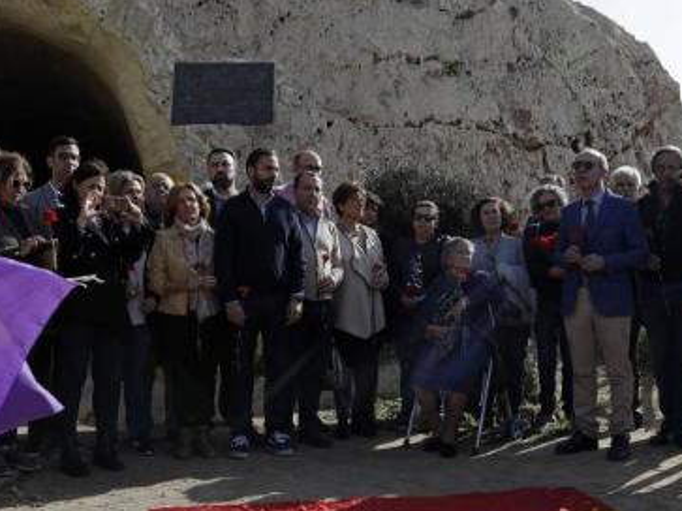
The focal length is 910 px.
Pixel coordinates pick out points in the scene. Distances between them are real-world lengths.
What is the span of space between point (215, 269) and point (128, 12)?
13.1ft

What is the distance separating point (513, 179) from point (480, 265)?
306cm

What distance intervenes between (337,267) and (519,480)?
2083mm

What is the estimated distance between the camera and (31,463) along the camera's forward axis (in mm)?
5506

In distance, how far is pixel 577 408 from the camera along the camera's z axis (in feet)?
19.9

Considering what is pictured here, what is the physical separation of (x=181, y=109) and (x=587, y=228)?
4.50 m

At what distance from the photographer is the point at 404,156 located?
9232 millimetres

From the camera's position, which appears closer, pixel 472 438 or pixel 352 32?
pixel 472 438

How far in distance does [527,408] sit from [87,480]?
359cm

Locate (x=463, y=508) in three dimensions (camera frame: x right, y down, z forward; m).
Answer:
(0.61, 1.25, 4.56)

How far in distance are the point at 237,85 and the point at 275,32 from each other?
74cm

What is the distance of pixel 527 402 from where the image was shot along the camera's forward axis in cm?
762

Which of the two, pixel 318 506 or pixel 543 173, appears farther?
pixel 543 173

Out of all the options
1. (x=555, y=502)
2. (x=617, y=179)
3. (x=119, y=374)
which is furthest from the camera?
(x=617, y=179)

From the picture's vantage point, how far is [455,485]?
518 centimetres

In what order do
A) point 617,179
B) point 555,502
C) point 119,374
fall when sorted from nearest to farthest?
point 555,502, point 119,374, point 617,179

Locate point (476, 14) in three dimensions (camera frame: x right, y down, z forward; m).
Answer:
(1.46, -2.60, 9.72)

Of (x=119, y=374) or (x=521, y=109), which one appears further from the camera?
(x=521, y=109)

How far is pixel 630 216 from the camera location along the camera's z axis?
584 cm

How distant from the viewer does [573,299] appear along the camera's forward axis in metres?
5.94

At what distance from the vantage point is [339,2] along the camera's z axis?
9447mm

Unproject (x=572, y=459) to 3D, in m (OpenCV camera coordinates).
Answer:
(1.48, 1.30, 5.83)

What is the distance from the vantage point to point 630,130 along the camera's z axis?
9952 mm
